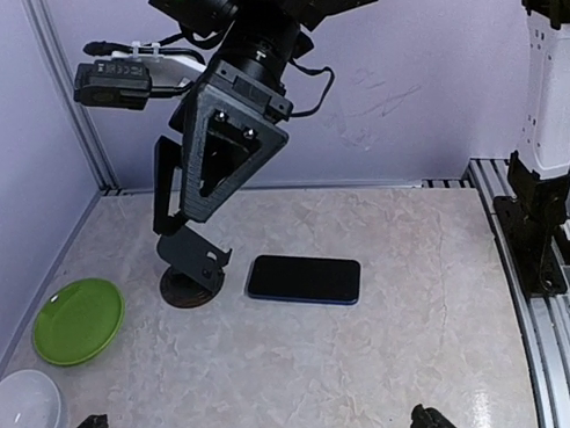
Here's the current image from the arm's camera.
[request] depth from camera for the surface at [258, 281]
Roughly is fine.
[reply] I'd say 55 cm.
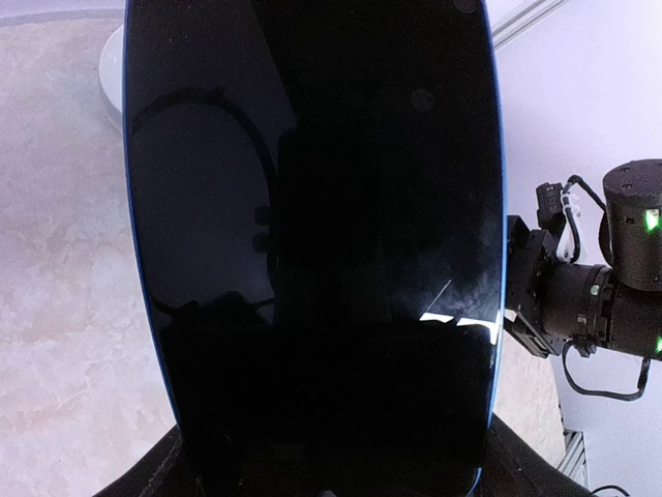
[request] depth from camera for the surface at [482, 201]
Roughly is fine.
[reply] I'd say 6 cm.
